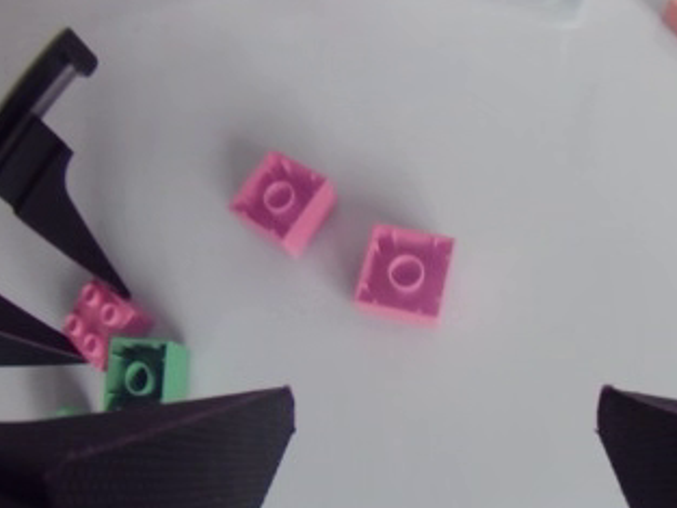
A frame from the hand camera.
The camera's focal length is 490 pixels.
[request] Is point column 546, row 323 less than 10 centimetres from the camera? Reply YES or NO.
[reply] NO
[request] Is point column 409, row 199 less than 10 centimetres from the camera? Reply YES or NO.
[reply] NO
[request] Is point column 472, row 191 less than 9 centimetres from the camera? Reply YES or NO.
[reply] NO
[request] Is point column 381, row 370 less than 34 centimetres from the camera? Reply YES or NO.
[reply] YES
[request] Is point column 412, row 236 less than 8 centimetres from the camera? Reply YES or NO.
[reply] NO
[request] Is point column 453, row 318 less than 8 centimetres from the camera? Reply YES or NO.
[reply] NO
